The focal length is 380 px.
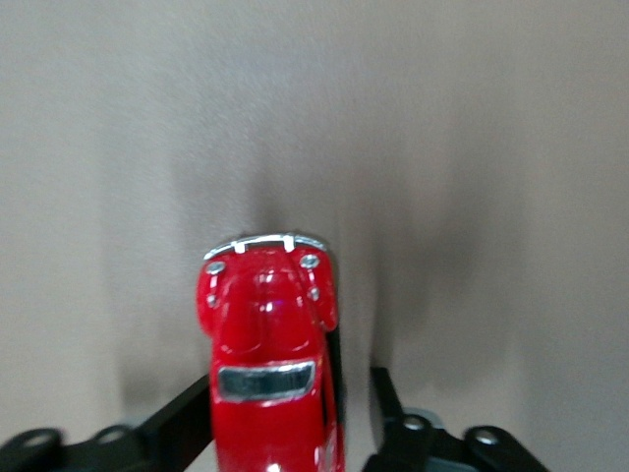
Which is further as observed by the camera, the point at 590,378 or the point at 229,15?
the point at 590,378

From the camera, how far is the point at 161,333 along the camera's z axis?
5.77 inches

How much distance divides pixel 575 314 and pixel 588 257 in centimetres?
2.3

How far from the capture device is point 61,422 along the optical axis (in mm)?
150

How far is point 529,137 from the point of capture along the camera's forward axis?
0.465 ft

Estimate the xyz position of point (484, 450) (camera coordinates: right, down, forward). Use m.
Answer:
(0.043, 0.055, 0.098)

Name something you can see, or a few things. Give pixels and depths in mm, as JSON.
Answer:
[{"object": "toy car", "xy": [268, 345], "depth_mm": 124}]

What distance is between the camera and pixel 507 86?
0.456 feet

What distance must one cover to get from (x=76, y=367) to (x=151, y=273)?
0.159 feet

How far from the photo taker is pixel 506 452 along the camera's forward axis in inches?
3.81

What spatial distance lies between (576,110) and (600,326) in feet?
0.28

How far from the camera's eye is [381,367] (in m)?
0.15

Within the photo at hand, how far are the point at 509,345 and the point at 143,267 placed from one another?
0.15 meters

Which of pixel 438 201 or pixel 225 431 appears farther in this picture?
pixel 438 201

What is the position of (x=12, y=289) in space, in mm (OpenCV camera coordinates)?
(-115, 19, 142)

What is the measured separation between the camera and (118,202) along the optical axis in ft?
0.46

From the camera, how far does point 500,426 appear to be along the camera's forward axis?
0.16 meters

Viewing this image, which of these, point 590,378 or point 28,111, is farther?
point 590,378
